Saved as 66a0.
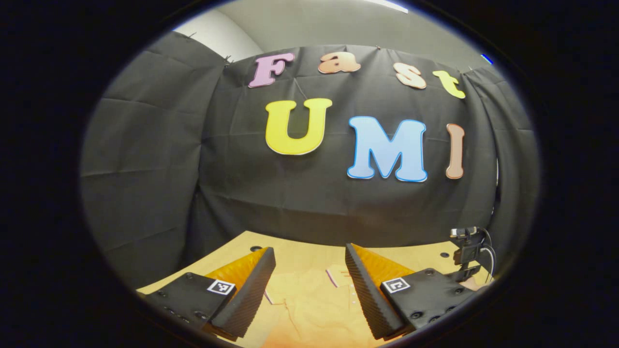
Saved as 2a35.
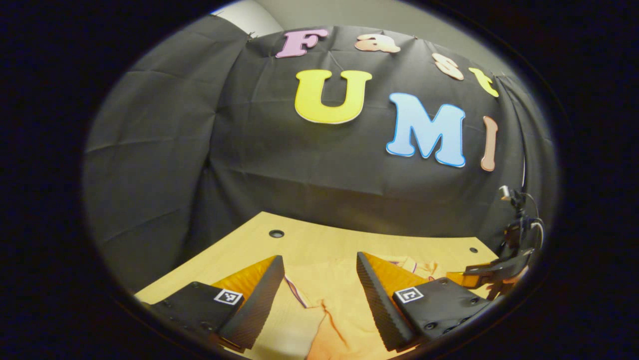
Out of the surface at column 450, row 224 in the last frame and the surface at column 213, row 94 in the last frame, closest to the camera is the surface at column 450, row 224 in the last frame.
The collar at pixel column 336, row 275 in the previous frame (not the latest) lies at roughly 440mm from the camera.
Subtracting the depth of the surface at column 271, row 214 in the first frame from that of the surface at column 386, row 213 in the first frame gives -128mm.
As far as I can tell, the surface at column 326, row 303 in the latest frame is 263mm from the camera.
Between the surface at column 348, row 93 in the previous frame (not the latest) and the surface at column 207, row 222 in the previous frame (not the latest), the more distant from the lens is the surface at column 207, row 222 in the previous frame (not the latest).
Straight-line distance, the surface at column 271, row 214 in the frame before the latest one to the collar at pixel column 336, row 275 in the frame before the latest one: 477mm.
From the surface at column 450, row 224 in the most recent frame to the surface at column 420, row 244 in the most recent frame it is 226mm.
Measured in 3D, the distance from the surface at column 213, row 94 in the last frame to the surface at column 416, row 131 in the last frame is 1164mm.
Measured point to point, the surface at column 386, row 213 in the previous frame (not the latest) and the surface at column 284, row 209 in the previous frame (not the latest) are 499mm apart.
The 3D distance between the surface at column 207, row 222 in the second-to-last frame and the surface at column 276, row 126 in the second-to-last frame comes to 873mm.
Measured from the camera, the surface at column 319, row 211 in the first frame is 713mm away.
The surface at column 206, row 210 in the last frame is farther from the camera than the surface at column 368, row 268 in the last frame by 748mm.
